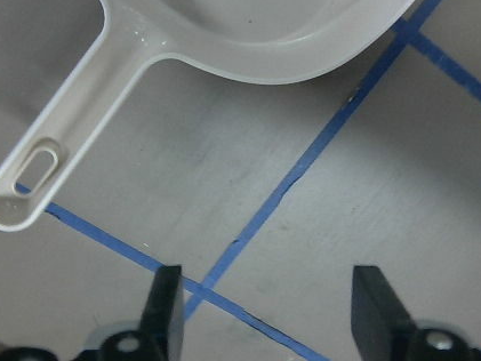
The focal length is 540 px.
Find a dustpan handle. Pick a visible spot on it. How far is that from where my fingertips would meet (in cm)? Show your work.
Where the fingertips would meet: at (270, 288), depth ≈ 15.9 cm
Dustpan handle: at (81, 107), depth ≈ 29.7 cm
Ahead = object depth - fingertip depth = 29.7 - 15.9 = 13.8 cm
Right of the fingertips ≈ -9.5 cm
Down from the fingertips ≈ -6.7 cm
Total distance = √(ahead² + right² + down²) = √(13.8² + (-9.5)² + (-6.7)²) = 18.0 cm
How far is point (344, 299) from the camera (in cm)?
42.7
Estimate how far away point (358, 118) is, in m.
0.374
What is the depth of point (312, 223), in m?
0.400
